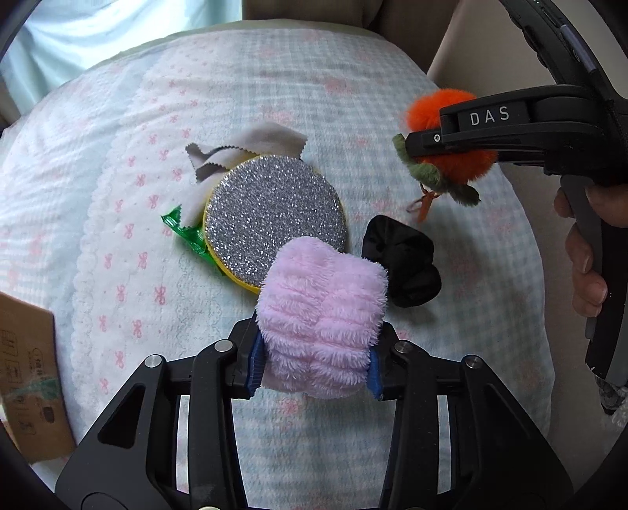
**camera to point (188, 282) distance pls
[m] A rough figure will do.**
The depth is 0.17 metres.

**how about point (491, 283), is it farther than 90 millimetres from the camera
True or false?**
true

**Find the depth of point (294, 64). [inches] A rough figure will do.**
About 12 inches.

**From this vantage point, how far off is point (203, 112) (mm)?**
Roughly 243 millimetres.

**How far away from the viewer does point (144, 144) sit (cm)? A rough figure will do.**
Its depth is about 22 centimetres.

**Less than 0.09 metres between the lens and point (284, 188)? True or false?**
false

